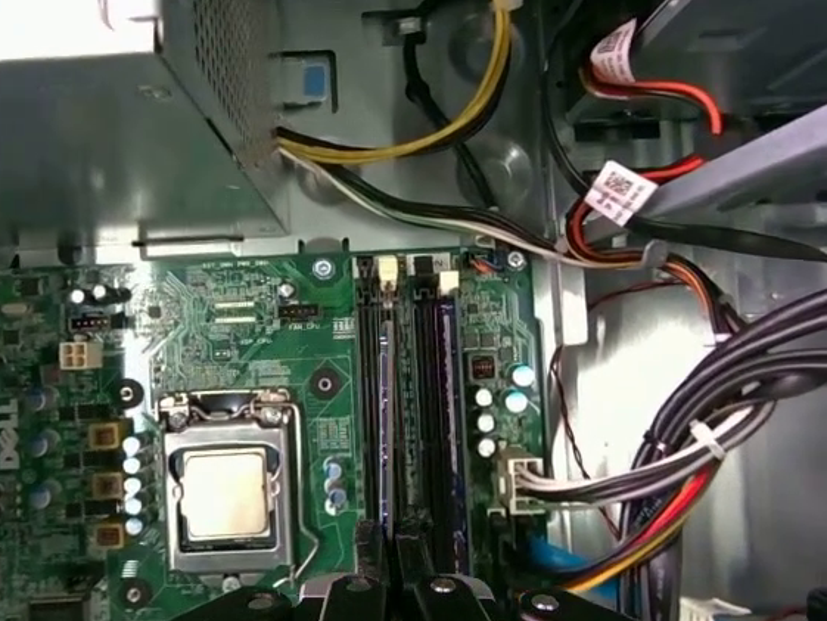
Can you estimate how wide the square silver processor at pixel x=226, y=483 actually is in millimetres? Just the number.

32

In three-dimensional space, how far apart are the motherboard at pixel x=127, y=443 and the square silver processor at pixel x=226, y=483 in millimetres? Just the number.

39

